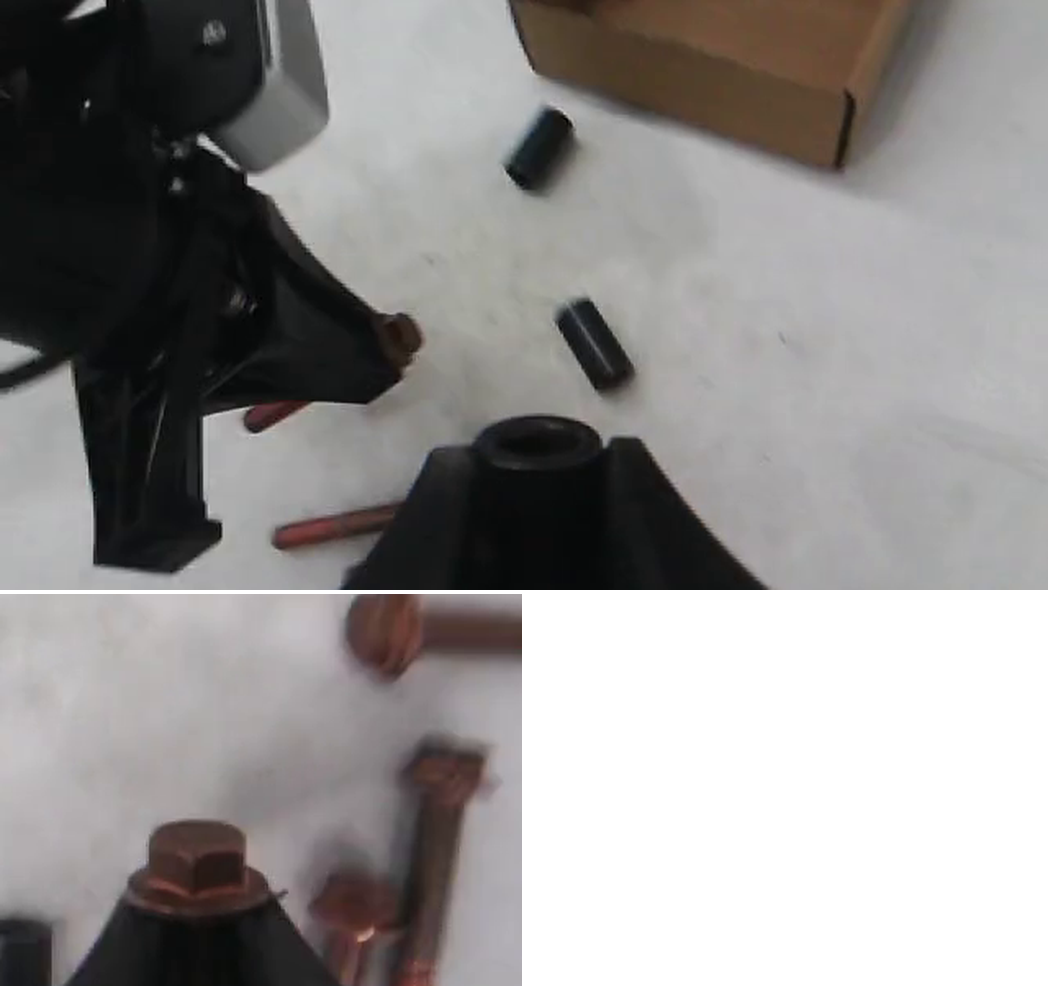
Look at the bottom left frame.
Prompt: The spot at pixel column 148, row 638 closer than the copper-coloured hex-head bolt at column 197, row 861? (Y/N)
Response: N

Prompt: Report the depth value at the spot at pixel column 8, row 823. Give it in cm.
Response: 16.3 centimeters

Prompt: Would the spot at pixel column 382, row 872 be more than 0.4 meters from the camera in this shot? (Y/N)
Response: N

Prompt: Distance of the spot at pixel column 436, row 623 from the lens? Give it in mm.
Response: 172 millimeters

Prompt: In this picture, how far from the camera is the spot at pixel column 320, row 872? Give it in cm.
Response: 18.4 centimeters

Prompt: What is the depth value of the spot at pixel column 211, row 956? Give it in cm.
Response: 10.1 centimeters

